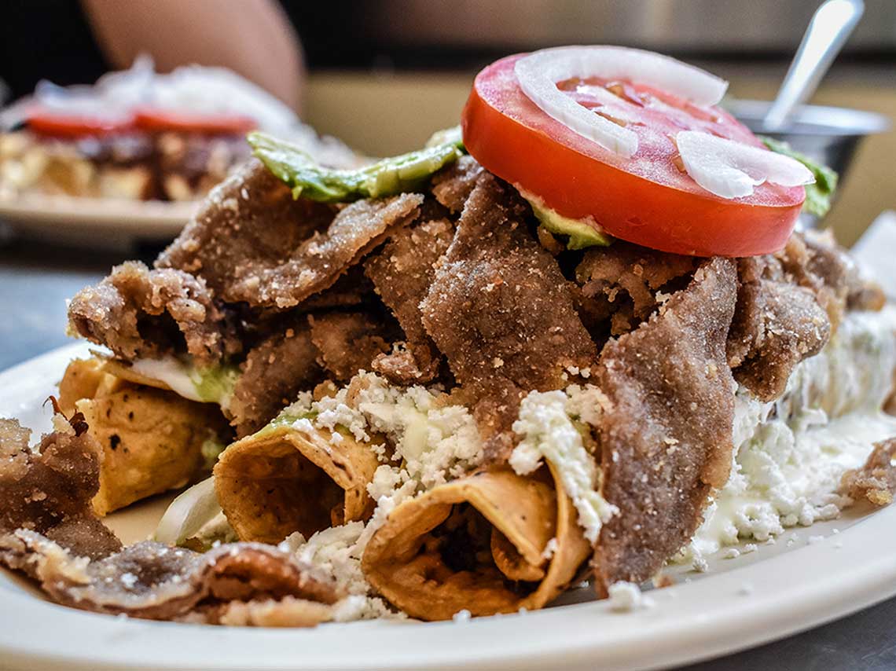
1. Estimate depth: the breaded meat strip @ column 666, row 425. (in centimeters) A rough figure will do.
25 centimeters
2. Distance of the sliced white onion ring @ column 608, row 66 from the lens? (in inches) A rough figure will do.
12 inches
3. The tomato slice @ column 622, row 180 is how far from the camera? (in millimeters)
262 millimeters
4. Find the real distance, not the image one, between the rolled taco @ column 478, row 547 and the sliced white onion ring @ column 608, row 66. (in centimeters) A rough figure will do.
11 centimeters
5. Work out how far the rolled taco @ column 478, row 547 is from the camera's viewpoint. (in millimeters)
266 millimeters
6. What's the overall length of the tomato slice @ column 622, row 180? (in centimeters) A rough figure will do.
7 centimeters
